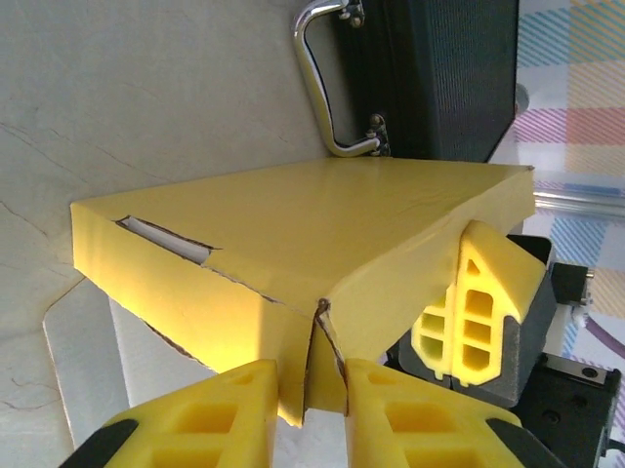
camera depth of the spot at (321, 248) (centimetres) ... 11
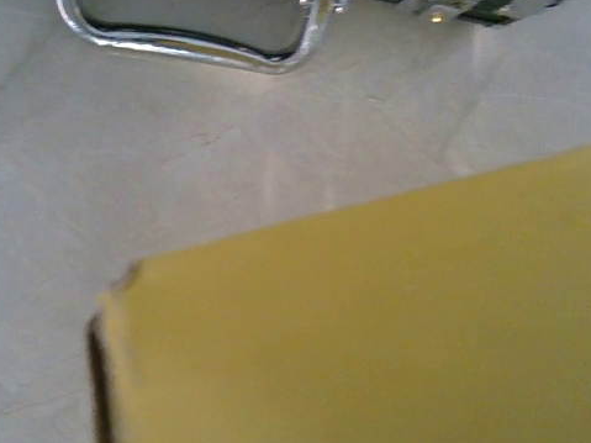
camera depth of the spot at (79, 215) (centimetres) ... 19
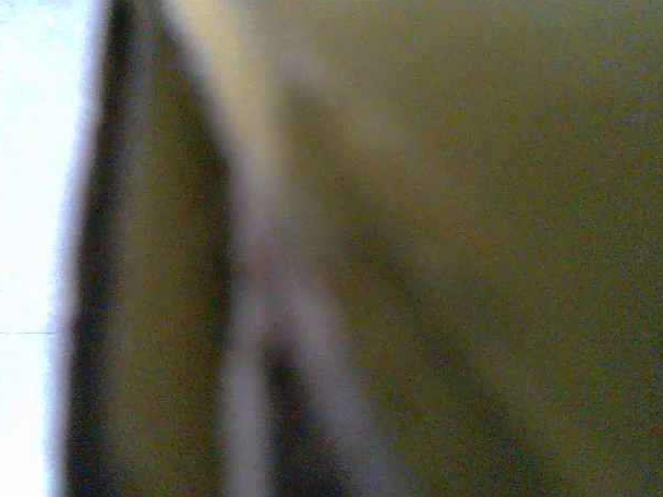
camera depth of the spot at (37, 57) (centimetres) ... 17
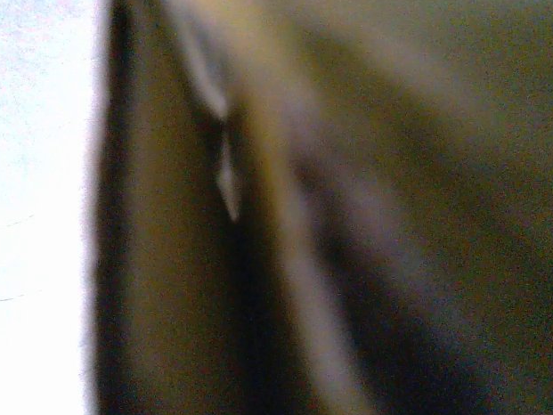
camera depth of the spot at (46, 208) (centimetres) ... 18
